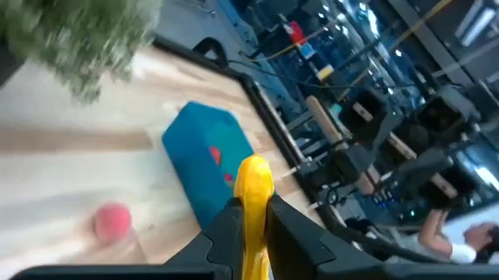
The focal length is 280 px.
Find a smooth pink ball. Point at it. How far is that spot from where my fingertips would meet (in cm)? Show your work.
Where the fingertips would meet: pixel (253, 209), depth: about 11.0 cm
Smooth pink ball: pixel (112, 219), depth: about 25.0 cm
Forward = object depth - fingertip depth = 25.0 - 11.0 = 14.0 cm
Right of the fingertips: about -11.2 cm
Down from the fingertips: about 3.4 cm
Total distance = sqrt(forward^2 + right^2 + down^2) = sqrt(14.0^2 + (-11.2)^2 + 3.4^2) = 18.2 cm
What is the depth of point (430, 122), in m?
0.373
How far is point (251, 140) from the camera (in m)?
0.668
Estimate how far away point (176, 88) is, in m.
0.518
